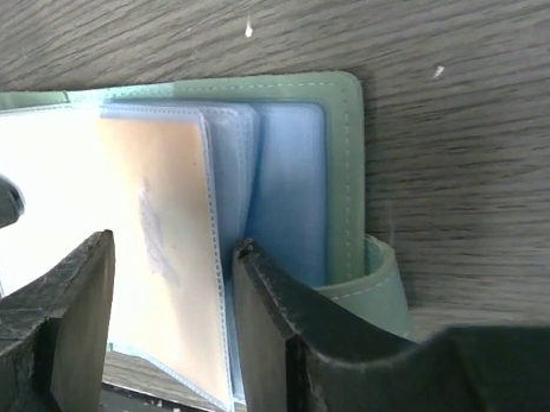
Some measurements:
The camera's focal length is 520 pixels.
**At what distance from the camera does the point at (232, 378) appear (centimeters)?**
15.9cm

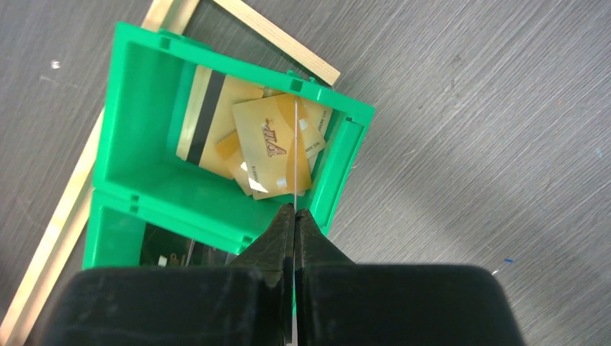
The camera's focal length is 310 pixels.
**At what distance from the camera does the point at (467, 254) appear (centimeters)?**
28.8cm

